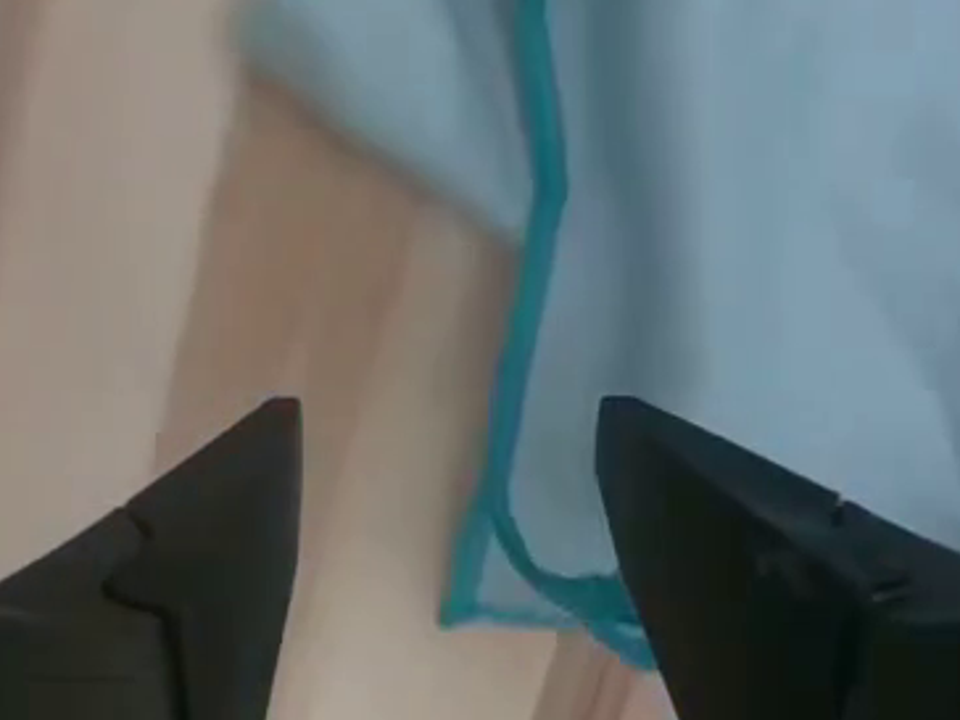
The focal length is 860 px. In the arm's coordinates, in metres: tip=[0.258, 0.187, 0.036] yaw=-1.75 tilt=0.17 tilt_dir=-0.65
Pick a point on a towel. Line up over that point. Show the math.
Towel: pixel (845, 143)
Spot straight below the gripper: (406, 319)
Offset right in the image ≈ 0.084 m
Offset up in the image ≈ 0.034 m
Image right, in the arm's axes = (cos(yaw), sin(yaw)) = (cos(-1.75), sin(-1.75)) = (-0.178, -0.984)
Image up, in the arm's axes = (-sin(yaw), cos(yaw)) = (0.984, -0.178)
Move = offset right × image right + offset up × image up = 0.084 × (-0.178, -0.984) + 0.034 × (0.984, -0.178) = (0.019, -0.089) m
New position = tip + move = (0.258, 0.187) + (0.019, -0.089) = (0.277, 0.098) m
Length of the move = √(0.019² + (-0.089)²) = 0.091 m
Lined up already (within 0.02 m)? 0.091 ≥ 0.02, so no
